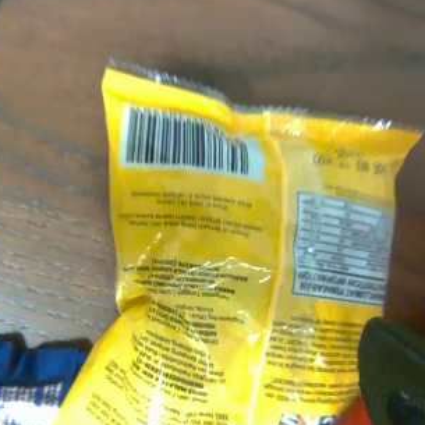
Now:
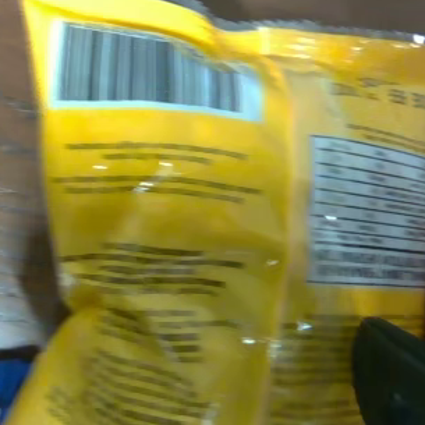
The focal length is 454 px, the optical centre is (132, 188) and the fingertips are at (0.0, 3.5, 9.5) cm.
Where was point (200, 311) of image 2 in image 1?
[218, 309]
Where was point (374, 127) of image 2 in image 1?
[343, 187]
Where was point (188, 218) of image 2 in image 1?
[212, 245]
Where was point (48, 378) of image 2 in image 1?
[107, 354]
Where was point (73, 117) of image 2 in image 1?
[136, 174]
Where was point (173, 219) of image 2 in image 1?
[201, 245]
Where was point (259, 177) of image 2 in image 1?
[261, 219]
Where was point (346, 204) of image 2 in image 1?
[322, 240]
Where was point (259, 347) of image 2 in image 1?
[258, 337]
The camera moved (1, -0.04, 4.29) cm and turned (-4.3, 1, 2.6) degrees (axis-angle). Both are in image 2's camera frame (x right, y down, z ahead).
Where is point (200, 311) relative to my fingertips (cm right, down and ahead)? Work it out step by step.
Match in image 1: (218, 309)
Lens distortion: small
Corrected for the turn = (218, 309) rotated by (4.3, -1, -2.6) degrees = (213, 269)
Parallax in y = 269 - 311 = -42 px
Pixels from centre = 269 - 188 = 81 px
Depth = (focal length * move down - pixels from centre * move ahead) / parallax = (454 * (-0.04) - 81 * 4.29) / (-42) = (-18.16 - 347.49) / (-42) = -365.65 / (-42) = 8.7 cm
Right of the camera = (x - centre x) * depth / focal length = (200 - 132) * 8.7 / 454 = 1.3 cm
Down from the camera = (y - centre y) * depth / focal length = (311 - 188) * 8.7 / 454 = 2.4 cm
Offset = (right, down, depth) - fingertips = (1.3, 2.4, 8.7) - (0.0, 3.5, 9.5) = (1.3, -1.1, -0.8) cm
Is that point where the fingertips would close? maybe
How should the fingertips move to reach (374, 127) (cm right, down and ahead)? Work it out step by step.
Match in image 1: (343, 187)
Lens distortion: small
Corrected for the turn = (343, 187) rotated by (4.3, -1, -2.6) degrees = (333, 144)
Parallax in x = 333 - 374 = -41 px
Pixels from centre = 333 - 132 = 201 px
Depth = (focal length * move right - pixels from centre * move ahead) / parallax = (454 * 1 - 201 * 4.29) / (-41) = (454 - 862.29) / (-41) = -408.29 / (-41) = 10.0 cm
Right of the camera = (x - centre x) * depth / focal length = (374 - 132) * 10.0 / 454 = 5.3 cm
Down from the camera = (y - centre y) * depth / focal length = (127 - 188) * 10.0 / 454 = -1.3 cm
Offset = (right, down, depth) - fingertips = (5.3, -1.3, 10.0) - (0.0, 3.5, 9.5) = (5.3, -4.8, 0.5) cm
Is that point where the fingertips would close? no
